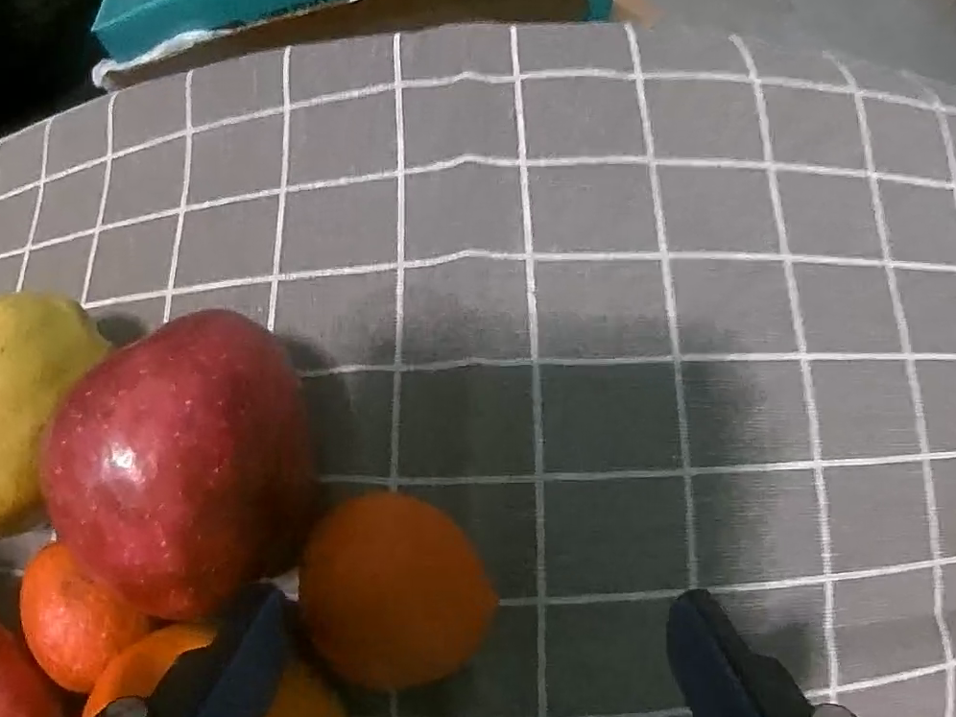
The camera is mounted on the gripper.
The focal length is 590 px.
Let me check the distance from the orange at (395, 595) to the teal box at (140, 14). Straight-line distance, the orange at (395, 595) to the teal box at (140, 14): 385 mm.
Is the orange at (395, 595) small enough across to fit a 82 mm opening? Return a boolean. true
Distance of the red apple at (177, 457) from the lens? Looking through the camera, the red apple at (177, 457) is about 100 mm away.
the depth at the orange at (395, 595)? Seen from the camera, the orange at (395, 595) lies at a depth of 117 mm.
